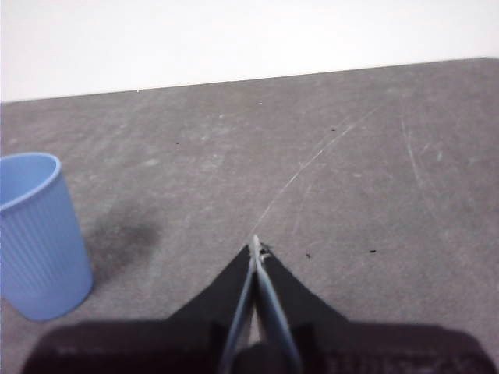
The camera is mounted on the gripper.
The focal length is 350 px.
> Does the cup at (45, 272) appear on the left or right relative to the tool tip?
Looks like left.
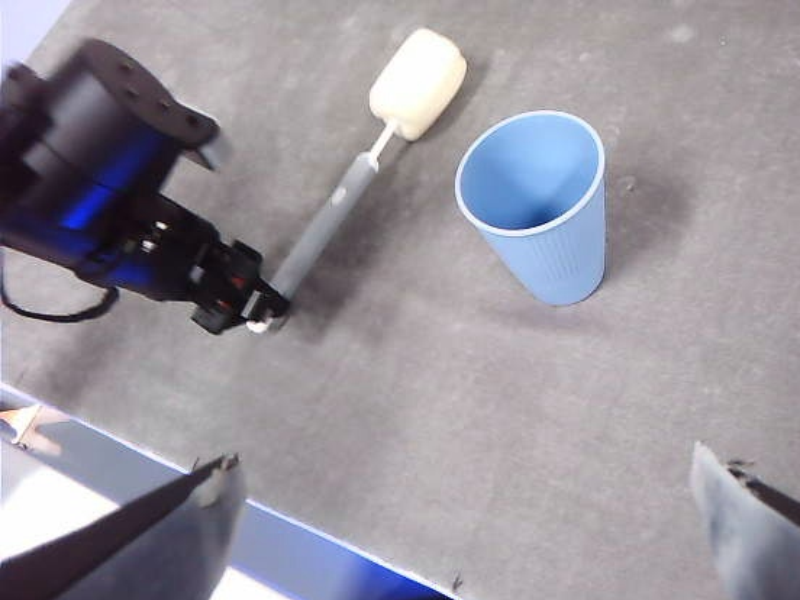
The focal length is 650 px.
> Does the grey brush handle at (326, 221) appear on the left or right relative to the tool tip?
Looks like left.
